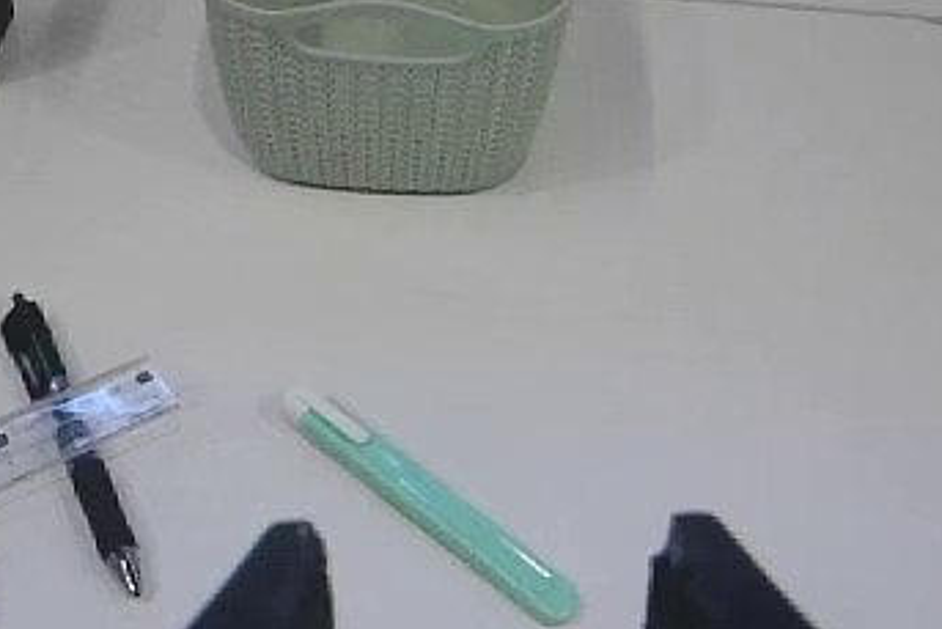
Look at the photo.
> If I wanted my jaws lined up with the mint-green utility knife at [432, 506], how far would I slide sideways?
left 12 mm
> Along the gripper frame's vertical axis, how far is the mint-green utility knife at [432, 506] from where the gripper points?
down 181 mm
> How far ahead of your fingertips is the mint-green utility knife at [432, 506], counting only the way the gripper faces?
274 mm
